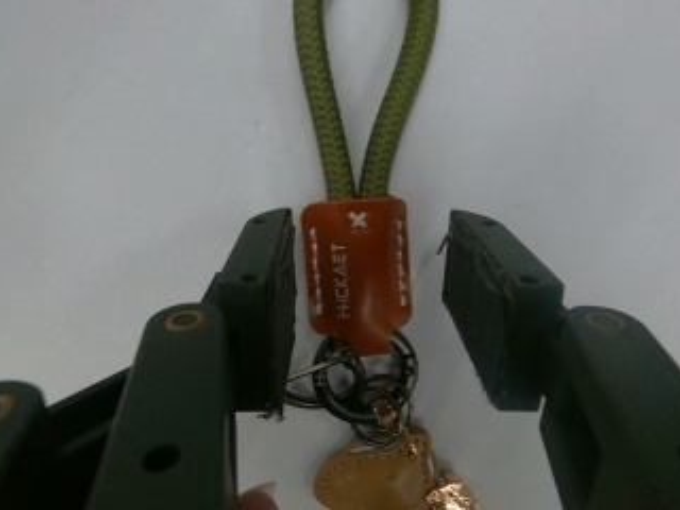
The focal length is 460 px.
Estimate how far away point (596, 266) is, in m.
0.12
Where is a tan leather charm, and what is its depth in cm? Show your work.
Pixel: (370, 479)
Endpoints: (319, 468), (434, 468)
Span in the image = 434 - 319 = 115 px
True span ≈ 3.2 cm
Distance = focal length * true span / span in the image = 460 * 3.2 / 115 = 12.8 cm
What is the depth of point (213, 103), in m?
0.11
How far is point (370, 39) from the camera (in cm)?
11.2
